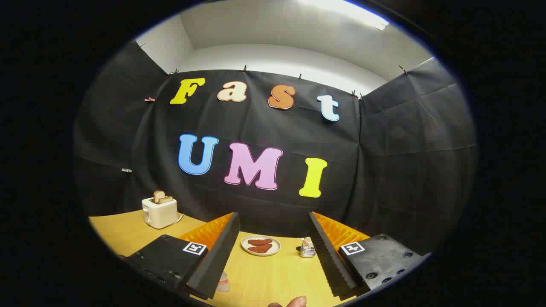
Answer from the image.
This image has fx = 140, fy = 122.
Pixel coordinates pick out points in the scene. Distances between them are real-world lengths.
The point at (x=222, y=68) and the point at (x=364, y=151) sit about 1534 mm from each other.
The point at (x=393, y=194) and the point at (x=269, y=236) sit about 832 mm from each other.
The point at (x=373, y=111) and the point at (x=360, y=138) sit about 289 mm from each other.
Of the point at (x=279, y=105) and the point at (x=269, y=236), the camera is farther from the point at (x=279, y=105).
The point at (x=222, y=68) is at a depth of 1004 mm.
